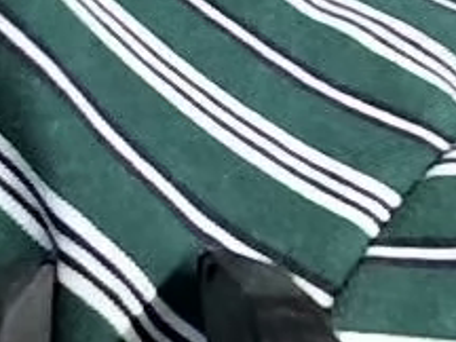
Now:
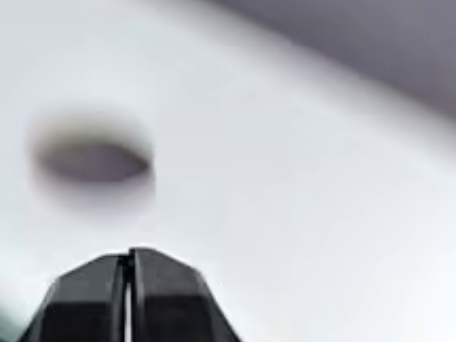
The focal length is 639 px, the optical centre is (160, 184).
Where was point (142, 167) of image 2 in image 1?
out of view
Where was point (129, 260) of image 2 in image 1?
on the gripper
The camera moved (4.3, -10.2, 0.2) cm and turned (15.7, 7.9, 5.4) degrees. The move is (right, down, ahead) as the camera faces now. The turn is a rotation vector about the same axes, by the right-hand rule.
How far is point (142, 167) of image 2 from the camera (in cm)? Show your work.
In image 1: out of view, so can't triangulate
Depth ≈ 26.7 cm
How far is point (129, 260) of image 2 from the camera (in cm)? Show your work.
In image 1: it moves with the camera, so can't triangulate
Depth ≈ 9.0 cm
